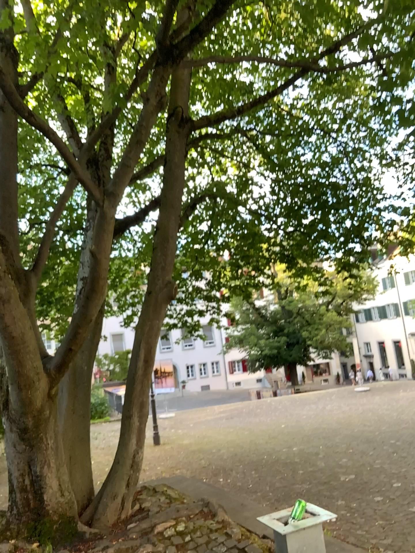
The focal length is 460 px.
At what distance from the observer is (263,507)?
14.4ft

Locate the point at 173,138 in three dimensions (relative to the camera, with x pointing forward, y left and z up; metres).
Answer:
(4.53, 0.33, 1.30)

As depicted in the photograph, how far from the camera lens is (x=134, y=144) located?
3072 millimetres

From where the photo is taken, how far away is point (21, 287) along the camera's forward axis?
3229 millimetres

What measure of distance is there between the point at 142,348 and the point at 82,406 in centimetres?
83

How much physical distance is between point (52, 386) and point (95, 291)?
0.94 meters

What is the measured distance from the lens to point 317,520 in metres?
2.74

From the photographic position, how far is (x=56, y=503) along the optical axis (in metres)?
3.92

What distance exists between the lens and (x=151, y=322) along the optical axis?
438cm

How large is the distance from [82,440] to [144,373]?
905mm

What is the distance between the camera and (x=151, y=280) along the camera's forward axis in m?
4.38

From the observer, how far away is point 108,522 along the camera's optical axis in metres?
3.88

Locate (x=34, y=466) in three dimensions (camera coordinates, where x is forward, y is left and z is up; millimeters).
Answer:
(3773, 1402, -1600)

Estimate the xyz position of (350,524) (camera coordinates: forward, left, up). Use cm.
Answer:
(409, -127, -225)

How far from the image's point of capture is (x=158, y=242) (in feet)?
14.5

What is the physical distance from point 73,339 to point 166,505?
178cm
